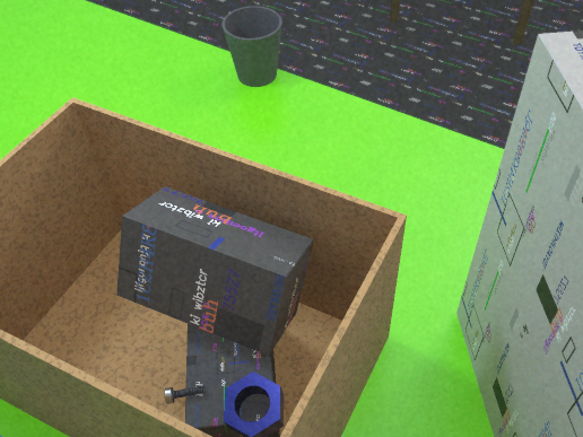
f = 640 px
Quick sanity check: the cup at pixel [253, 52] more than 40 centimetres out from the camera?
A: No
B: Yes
B
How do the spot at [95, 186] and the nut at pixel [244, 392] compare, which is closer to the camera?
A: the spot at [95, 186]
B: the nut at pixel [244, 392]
B
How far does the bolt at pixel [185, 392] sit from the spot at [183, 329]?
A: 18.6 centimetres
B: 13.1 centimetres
B
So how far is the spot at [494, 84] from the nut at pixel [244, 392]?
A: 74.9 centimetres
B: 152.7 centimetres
B
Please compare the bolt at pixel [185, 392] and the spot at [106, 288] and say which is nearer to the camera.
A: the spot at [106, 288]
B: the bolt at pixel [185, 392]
B
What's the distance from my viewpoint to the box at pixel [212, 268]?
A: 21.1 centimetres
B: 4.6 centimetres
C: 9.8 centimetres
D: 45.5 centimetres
D
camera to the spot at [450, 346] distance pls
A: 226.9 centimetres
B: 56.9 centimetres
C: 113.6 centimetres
B
